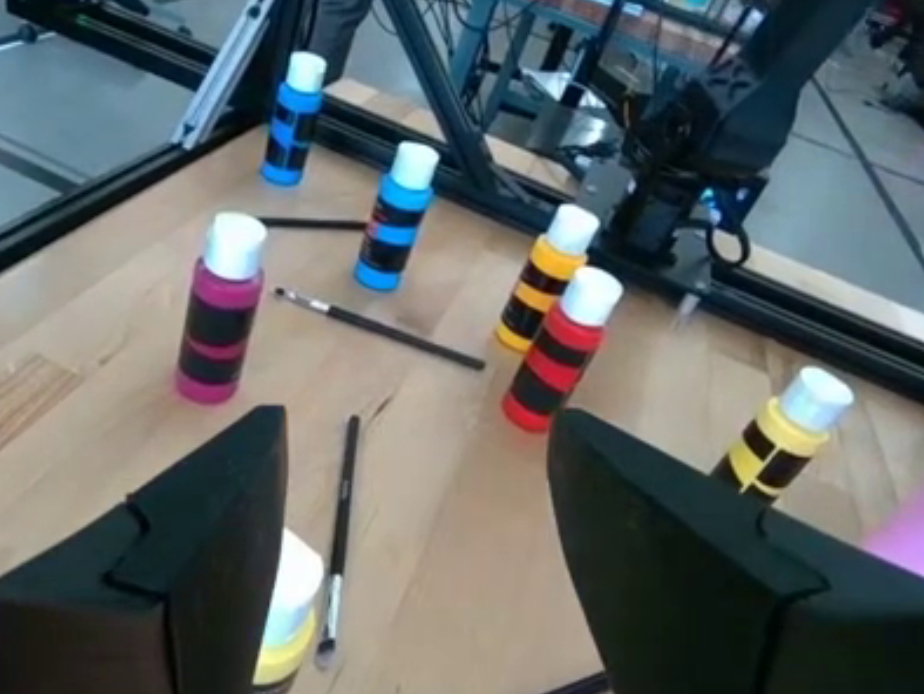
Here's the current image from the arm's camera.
Prompt: Suppose the image were accidentally flipped left-to-right. On which side of centre would the pink black-banded bottle at 226,273 then be, left or right?
Response: Right.

Prompt: If the arm must stay on the far side of the yellow bottle at 559,254 from the pink black-banded bottle at 226,273, which side of the yellow bottle at 559,254 should it be on, right or left?
Response: Right.

